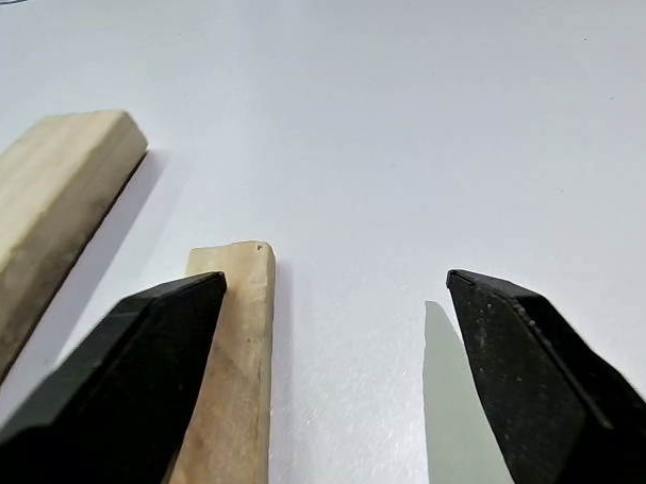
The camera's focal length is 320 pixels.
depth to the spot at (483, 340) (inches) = 3.1
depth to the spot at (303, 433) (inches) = 3.5
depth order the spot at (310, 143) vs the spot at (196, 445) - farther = spot at (310, 143)
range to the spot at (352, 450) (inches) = 3.4
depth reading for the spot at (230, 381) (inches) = 3.4
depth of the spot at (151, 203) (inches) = 5.8
